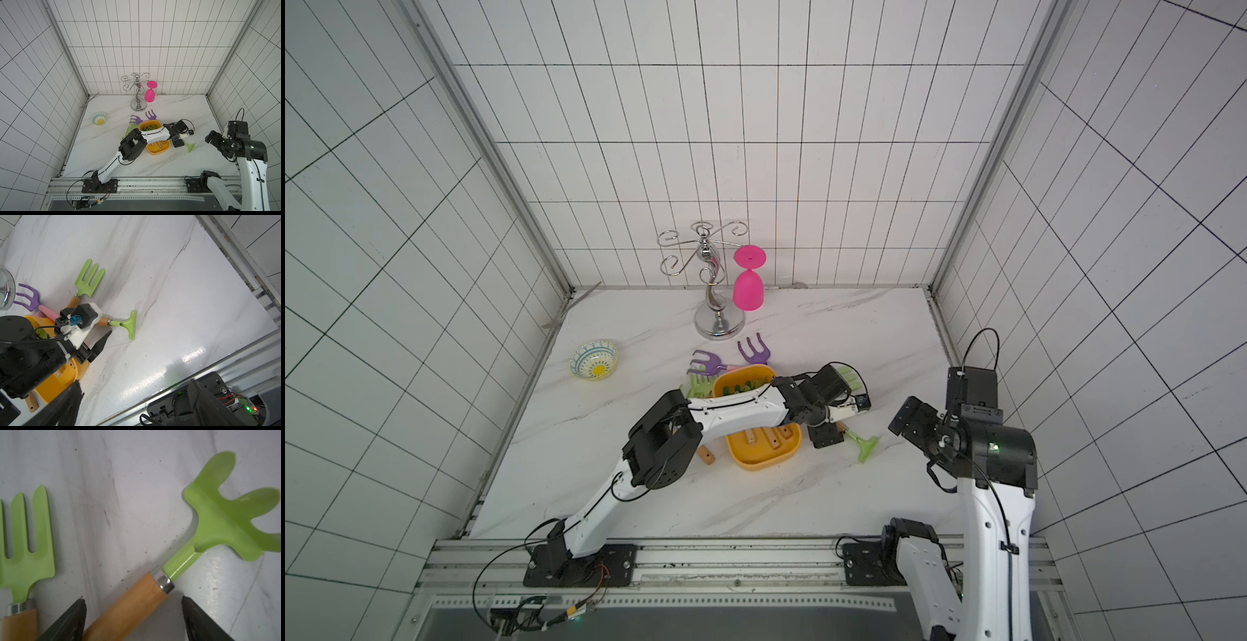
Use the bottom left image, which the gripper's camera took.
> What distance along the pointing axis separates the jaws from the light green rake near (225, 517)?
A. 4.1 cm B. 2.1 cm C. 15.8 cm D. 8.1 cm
B.
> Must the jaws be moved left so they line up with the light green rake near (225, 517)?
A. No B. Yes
A.
